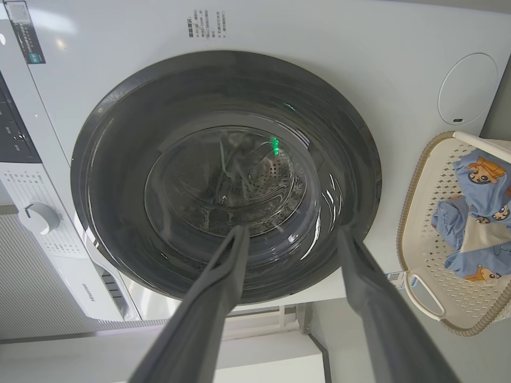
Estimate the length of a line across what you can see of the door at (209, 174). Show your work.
True size ~ 44.7 cm
Edge pixels: (71, 163), (380, 189)
Size in the image = sqrt((380 - 71)**2 + (189 - 163)**2) = 310 px
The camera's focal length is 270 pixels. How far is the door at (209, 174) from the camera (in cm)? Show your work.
Distance = focal length * true size / size in the image = 270 * 44.7 / 310 = 38.9 cm
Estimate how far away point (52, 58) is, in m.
0.304
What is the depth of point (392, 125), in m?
0.419
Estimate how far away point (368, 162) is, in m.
0.399
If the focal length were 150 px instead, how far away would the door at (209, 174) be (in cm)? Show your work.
Distance = focal length * true size / size in the image = 150 * 44.7 / 310 = 21.6 cm
